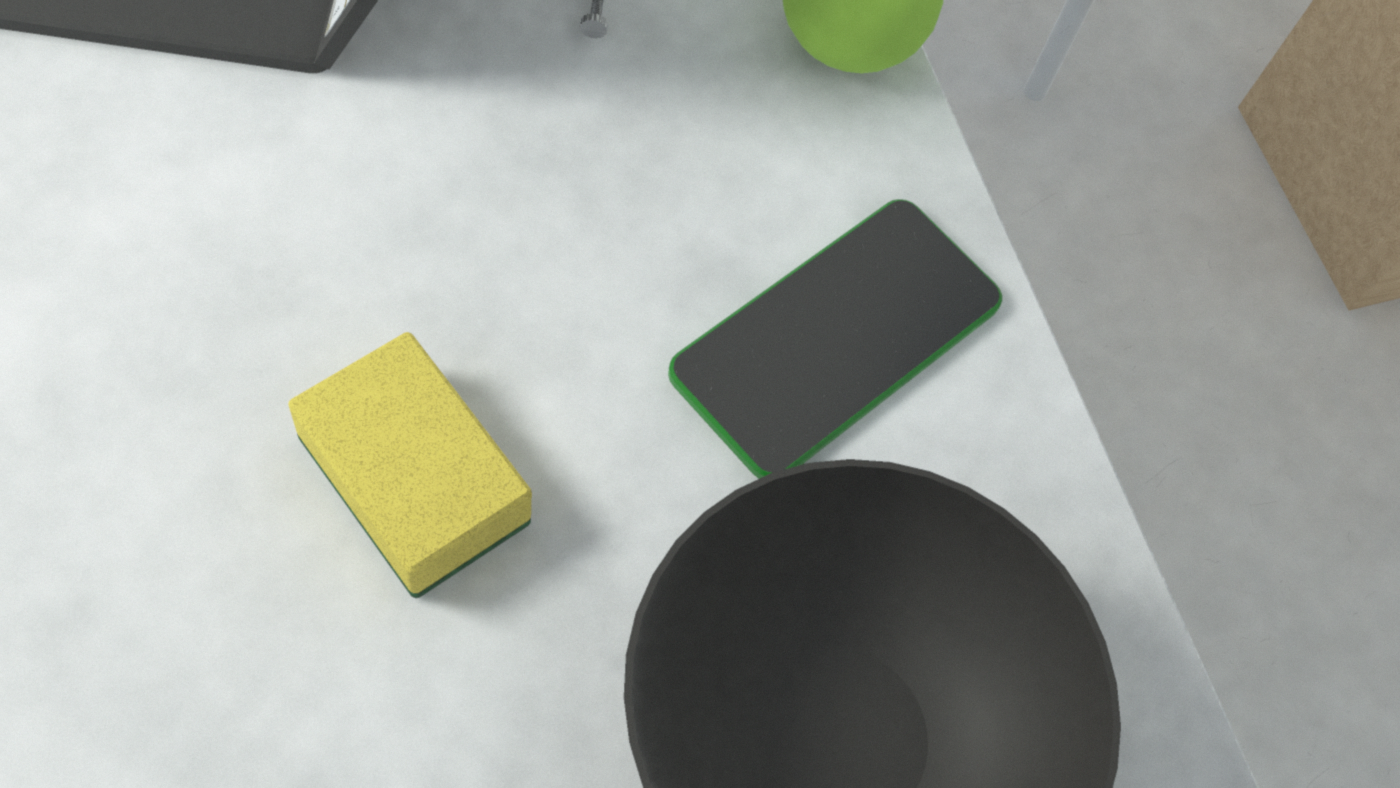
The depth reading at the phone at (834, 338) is 28 inches.
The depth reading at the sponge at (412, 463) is 25 inches.
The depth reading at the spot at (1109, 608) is 27 inches.
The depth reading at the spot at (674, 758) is 24 inches.
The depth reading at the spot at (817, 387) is 28 inches.
